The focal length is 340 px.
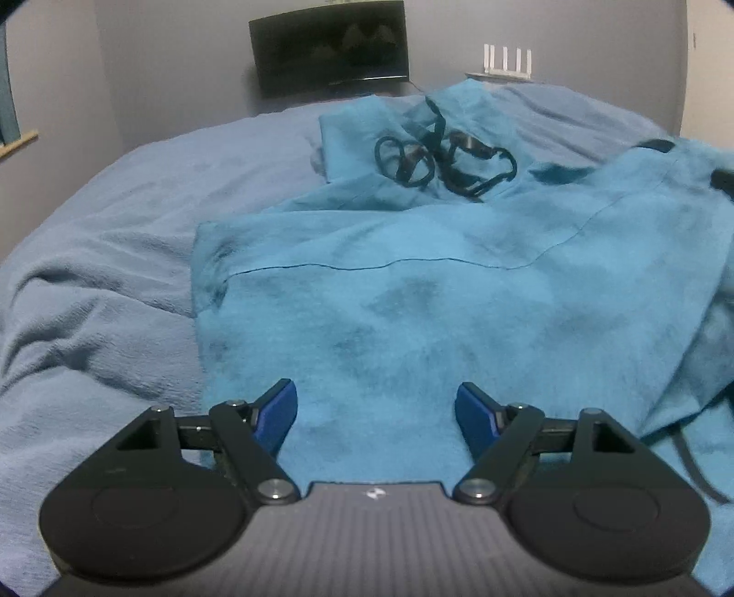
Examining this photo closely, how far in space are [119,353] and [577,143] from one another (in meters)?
0.764

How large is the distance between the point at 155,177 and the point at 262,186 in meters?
0.338

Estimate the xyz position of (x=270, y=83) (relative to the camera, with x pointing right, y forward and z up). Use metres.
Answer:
(-0.564, 1.503, 1.198)

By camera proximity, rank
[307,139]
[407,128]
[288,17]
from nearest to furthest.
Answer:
[407,128] < [307,139] < [288,17]

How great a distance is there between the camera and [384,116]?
17.17 inches

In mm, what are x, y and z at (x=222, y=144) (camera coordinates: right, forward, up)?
(-360, 687, 381)

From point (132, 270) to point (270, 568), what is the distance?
0.321 meters

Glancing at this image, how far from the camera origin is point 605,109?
664mm

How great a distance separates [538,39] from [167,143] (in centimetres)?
201.4

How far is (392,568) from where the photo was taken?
4.3 cm

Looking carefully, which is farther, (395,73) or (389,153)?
(395,73)

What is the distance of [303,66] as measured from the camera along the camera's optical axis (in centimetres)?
146.4

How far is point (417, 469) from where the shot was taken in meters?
0.148

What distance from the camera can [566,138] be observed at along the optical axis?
0.571 meters

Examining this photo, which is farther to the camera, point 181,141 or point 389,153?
point 181,141

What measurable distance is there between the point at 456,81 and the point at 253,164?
5.455ft

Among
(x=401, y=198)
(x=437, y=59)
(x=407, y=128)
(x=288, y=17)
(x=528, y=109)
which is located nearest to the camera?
(x=401, y=198)

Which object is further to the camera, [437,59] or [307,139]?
[437,59]

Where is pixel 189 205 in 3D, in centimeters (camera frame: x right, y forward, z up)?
(-26.3, 42.1, 14.3)

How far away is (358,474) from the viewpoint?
14.3cm

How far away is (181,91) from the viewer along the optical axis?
1.542 meters

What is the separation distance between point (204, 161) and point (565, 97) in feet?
3.132

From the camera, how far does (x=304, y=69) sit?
147.4 cm
